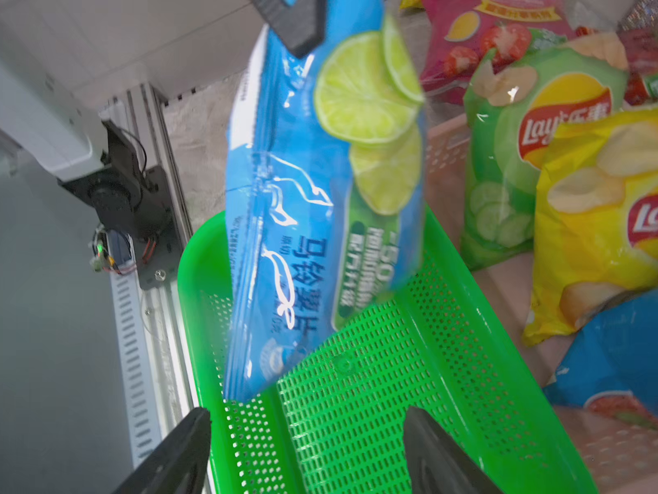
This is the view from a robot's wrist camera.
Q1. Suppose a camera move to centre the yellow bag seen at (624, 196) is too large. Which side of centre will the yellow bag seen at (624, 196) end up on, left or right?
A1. left

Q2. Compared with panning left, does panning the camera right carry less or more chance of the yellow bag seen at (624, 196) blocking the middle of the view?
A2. more

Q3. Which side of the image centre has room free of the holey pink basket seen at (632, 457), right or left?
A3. left

